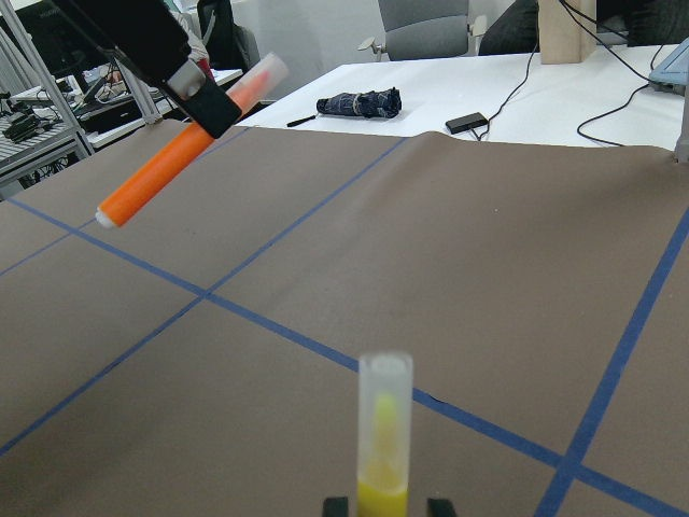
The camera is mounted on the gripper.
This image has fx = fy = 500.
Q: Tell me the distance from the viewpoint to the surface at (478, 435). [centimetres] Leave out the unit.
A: 33.1
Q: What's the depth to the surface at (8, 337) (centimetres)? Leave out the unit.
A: 60.4
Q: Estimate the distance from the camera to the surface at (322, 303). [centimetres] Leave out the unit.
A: 49.2
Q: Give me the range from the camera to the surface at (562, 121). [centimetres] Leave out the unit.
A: 90.7
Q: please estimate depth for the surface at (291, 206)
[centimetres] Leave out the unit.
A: 68.2
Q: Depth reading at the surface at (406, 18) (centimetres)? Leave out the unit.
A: 244.0
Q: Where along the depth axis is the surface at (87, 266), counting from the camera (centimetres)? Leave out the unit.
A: 70.2
